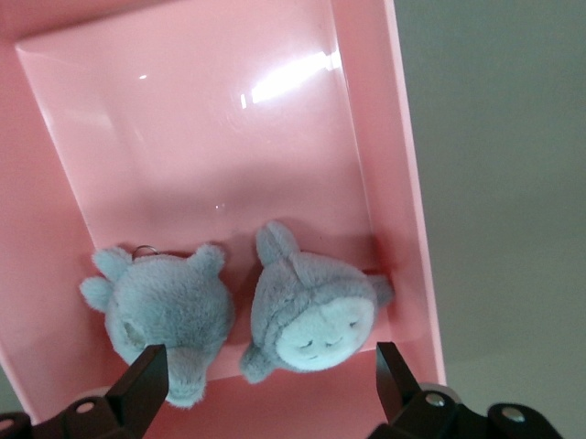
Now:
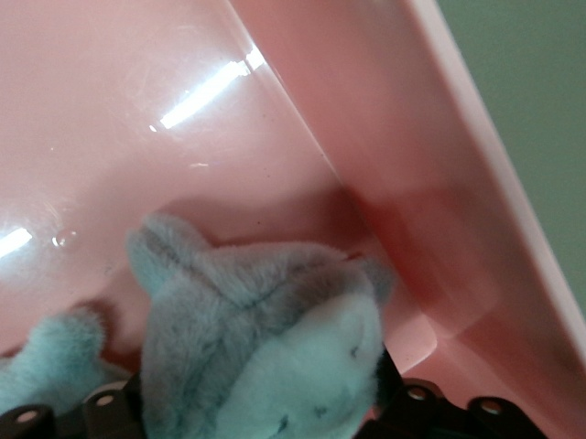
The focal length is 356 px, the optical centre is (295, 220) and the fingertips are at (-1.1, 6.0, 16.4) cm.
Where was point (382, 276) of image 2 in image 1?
[386, 291]
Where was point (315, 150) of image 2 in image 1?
[363, 207]
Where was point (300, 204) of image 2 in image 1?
[350, 239]
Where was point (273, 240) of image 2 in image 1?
[330, 256]
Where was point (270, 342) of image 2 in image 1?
[313, 307]
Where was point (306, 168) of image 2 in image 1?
[357, 219]
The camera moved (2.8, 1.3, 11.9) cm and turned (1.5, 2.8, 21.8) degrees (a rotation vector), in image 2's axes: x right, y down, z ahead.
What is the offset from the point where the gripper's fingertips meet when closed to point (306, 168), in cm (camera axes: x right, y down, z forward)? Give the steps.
Same point in image 1: (357, 219)
Lens distortion: small
Corrected for the turn = (357, 219) rotated by (-1.5, -2.8, -21.8) degrees = (337, 209)
Shift in y = 209 − 168 = 41 px
Pixels from centre = 209 − 220 = -11 px
Depth = (focal length × move down − pixels from centre × move ahead) ÷ shift = (356 × 1.3 − (-11) × 11.9) ÷ 41 = (462.8 − (-130.9)) ÷ 41 = 593.7 ÷ 41 = 14.5 cm
Right of the camera = (x − centre x) × depth ÷ focal length = (306 − 295) × 14.5 ÷ 356 = 0.4 cm
Down from the camera = (y − centre y) × depth ÷ focal length = (168 − 220) × 14.5 ÷ 356 = -2.1 cm
From the fingertips = (right, down, depth) − fingertips = (0.4, -2.1, 14.5) − (-1.1, 6.0, 16.4) = (1.5, -8.1, -1.9) cm
Would the fingertips close on that exact spot? no
